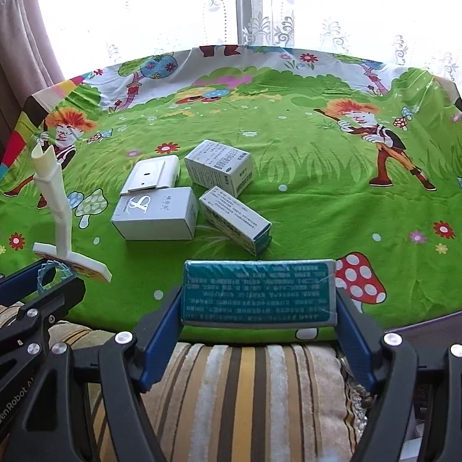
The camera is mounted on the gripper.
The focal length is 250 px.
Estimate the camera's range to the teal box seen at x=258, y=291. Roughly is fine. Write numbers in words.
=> ten centimetres
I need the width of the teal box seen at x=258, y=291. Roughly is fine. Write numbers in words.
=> three centimetres
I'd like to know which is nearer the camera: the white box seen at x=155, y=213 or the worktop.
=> the white box
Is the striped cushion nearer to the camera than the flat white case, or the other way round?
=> the striped cushion
